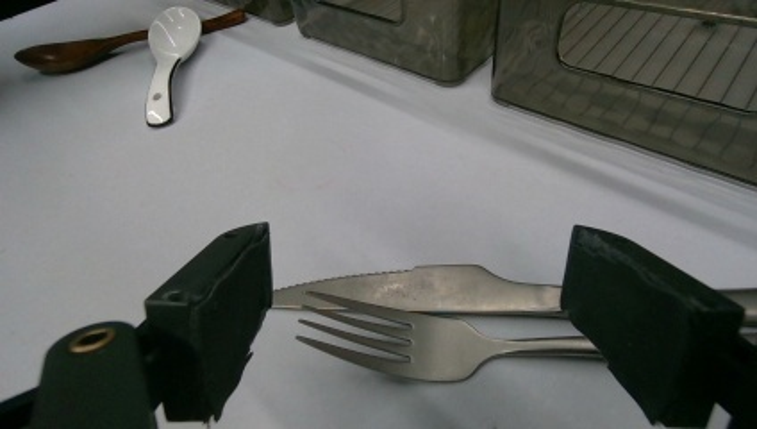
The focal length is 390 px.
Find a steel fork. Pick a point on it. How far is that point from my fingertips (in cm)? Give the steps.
Where the fingertips would meet: at (408, 237), depth ≈ 11.2 cm
Steel fork: at (440, 349), depth ≈ 13.4 cm
Forward = object depth − fingertip depth = 13.4 − 11.2 = 2.2 cm
Right of the fingertips ≈ 1.3 cm
Down from the fingertips ≈ 4.0 cm
Total distance = √(forward² + right² + down²) = √(2.2² + 1.3² + 4.0²) = 4.7 cm
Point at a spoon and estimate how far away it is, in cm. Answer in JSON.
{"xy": [66, 58], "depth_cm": 31.0}
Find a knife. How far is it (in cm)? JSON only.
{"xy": [450, 290], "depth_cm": 14.7}
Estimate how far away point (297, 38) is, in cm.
30.2
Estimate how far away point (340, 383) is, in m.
0.132
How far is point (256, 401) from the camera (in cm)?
13.2
